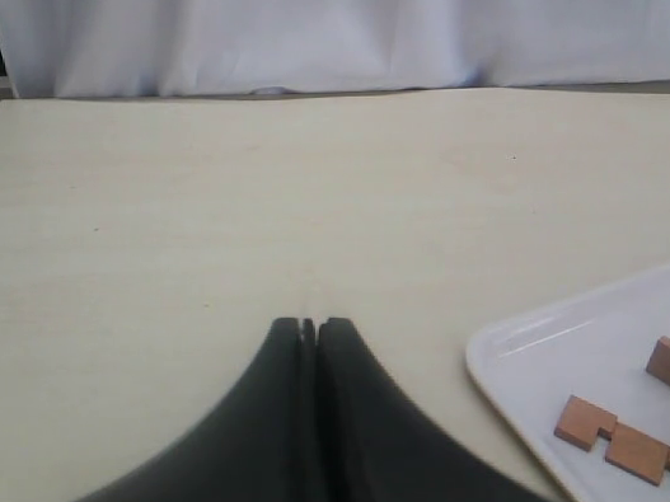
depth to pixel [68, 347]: 37.2 centimetres
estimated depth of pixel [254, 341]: 37.9 centimetres
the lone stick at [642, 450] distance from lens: 30.6 centimetres
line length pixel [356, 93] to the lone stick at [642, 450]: 46.2 centimetres
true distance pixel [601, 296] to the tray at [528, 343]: 6.5 centimetres
